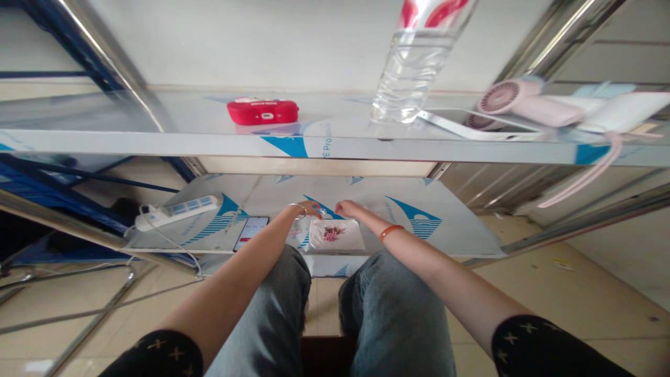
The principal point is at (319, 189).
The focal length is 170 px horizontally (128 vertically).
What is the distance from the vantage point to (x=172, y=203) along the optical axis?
63.0 cm

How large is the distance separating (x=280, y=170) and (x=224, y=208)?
1.138 feet

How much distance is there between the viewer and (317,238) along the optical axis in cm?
53.7

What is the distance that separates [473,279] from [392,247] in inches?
4.58

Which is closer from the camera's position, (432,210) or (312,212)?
(312,212)

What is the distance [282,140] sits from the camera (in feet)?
0.60

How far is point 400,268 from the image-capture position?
0.933 ft

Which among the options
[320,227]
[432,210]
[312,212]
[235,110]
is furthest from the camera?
[432,210]

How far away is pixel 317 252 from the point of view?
0.51 metres

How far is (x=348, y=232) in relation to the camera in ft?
1.84

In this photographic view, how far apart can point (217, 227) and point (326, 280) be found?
656 mm

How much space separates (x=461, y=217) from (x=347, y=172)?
1.637ft

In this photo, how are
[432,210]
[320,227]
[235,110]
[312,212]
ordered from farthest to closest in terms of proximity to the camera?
[432,210] → [320,227] → [312,212] → [235,110]

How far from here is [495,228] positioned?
3.879 ft

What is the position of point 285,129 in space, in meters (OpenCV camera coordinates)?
(-0.041, -0.096, 0.200)

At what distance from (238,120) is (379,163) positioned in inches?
28.47

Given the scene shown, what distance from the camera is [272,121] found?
216 millimetres

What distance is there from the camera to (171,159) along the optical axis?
744 mm

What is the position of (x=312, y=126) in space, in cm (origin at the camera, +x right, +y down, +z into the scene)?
(-1.0, -10.5, 20.9)

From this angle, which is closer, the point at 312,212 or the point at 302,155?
the point at 302,155

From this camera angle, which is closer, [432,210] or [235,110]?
[235,110]

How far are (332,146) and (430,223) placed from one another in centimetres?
58.9

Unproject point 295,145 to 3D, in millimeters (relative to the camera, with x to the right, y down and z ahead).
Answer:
(-28, -67, 189)
